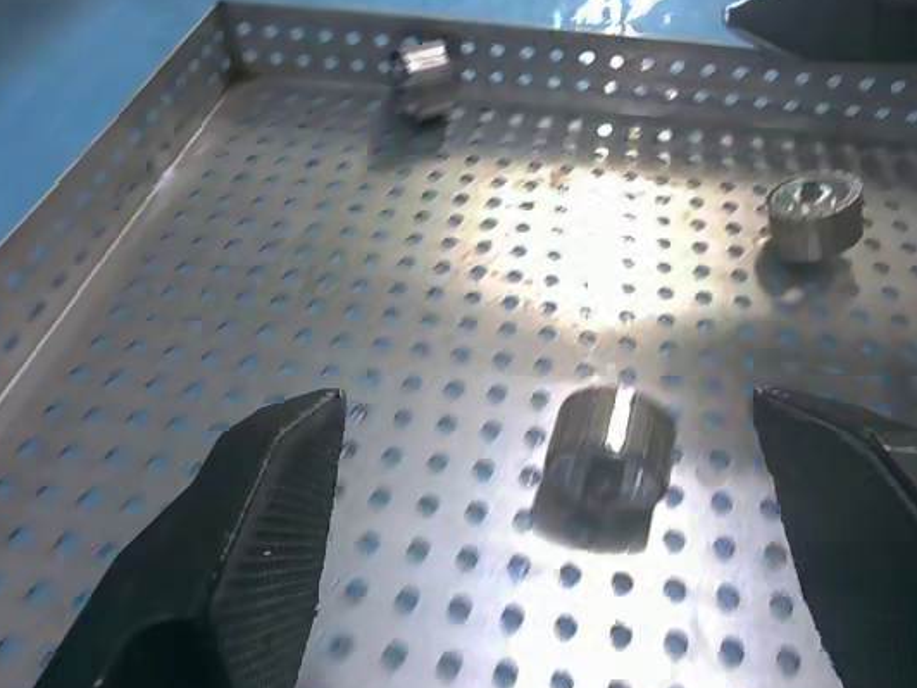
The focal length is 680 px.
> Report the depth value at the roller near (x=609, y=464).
0.185 meters, roughly.
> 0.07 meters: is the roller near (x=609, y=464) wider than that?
no
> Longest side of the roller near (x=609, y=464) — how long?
close to 0.049 meters
